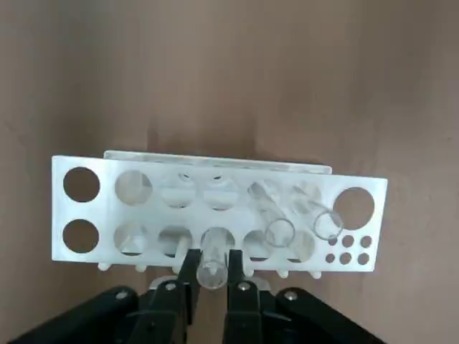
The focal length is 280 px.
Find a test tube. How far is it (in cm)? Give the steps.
Location: (277, 227)
Edge pixels: (263, 186), (284, 246)
Size in pixels = √((284 − 263)² + (246 − 186)²) = 64 px
True size ≈ 4.3 cm
Distance from the camera = focal length × true size / size in pixels = 280 × 4.3 / 64 = 18.8 cm
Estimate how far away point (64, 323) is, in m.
0.09
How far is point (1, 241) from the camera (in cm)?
26.7
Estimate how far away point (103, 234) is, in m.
0.18
